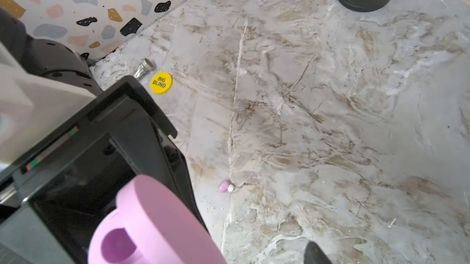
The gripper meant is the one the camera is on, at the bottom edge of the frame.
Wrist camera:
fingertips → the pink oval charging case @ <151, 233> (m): 0.04
